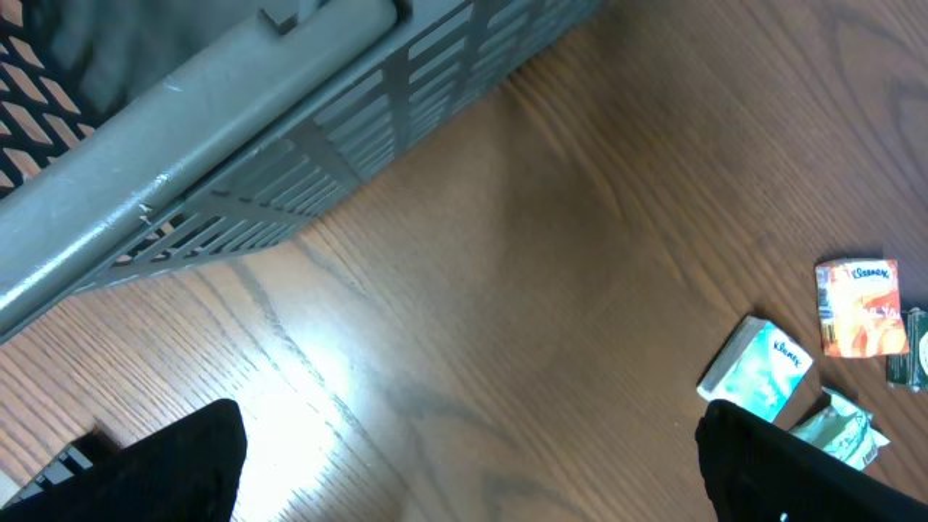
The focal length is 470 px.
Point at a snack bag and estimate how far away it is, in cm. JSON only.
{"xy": [859, 282], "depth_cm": 35.4}
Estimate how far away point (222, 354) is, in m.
0.338
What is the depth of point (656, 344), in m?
0.368
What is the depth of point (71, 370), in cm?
32.8
